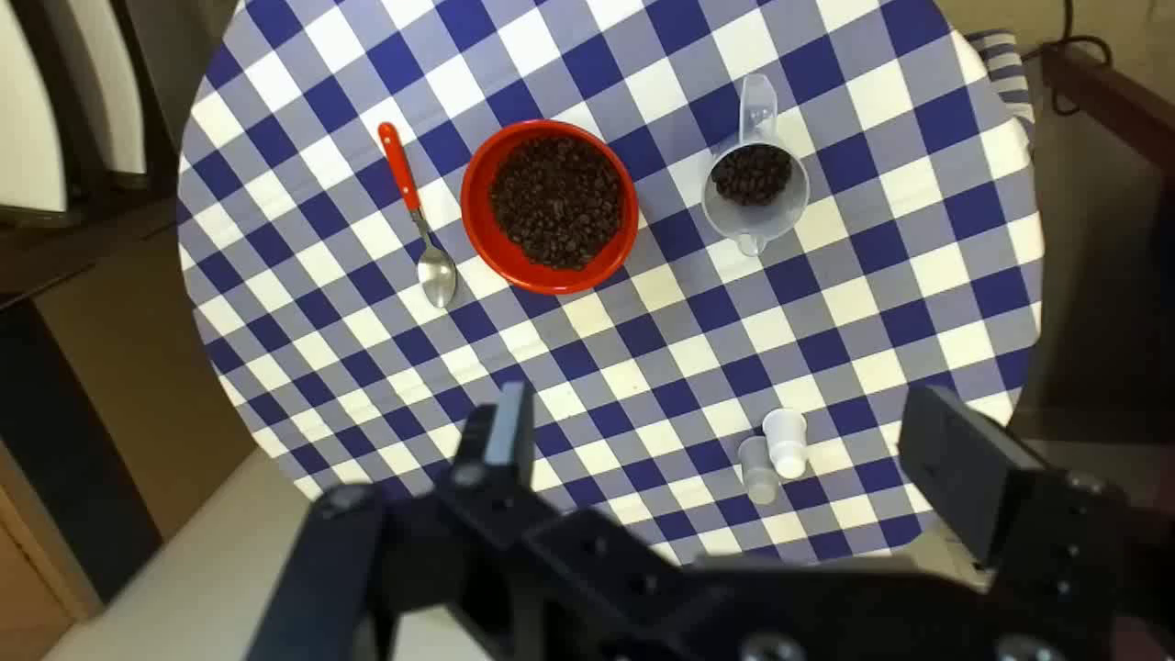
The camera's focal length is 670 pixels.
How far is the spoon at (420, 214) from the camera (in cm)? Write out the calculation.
True span ≈ 18.1 cm
Opposite edges: (399, 136), (445, 307)
Span in pixels = sqrt((445 - 399)^2 + (307 - 136)^2) = 177 px
Distance = focal length * true span / span in pixels = 670 * 18.1 / 177 = 68.5 cm
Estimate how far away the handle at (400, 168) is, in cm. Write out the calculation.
True span ≈ 8.7 cm
Opposite edges: (384, 122), (415, 210)
Span in pixels = sqrt((415 - 384)^2 + (210 - 122)^2) = 93 px
Distance = focal length * true span / span in pixels = 670 * 8.7 / 93 = 62.7 cm
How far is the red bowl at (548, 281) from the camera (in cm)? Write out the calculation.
True span ≈ 15.8 cm
Opposite edges: (485, 142), (613, 271)
Span in pixels = sqrt((613 - 485)^2 + (271 - 142)^2) = 182 px
Distance = focal length * true span / span in pixels = 670 * 15.8 / 182 = 58.2 cm
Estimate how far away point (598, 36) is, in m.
0.570
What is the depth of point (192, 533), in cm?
136.5
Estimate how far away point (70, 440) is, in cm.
112.3
